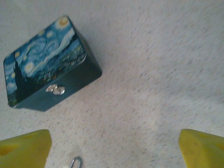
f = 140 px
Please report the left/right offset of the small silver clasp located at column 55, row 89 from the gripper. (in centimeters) Left 10.7 centimeters
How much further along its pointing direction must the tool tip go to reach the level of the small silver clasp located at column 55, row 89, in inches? 6.0 inches
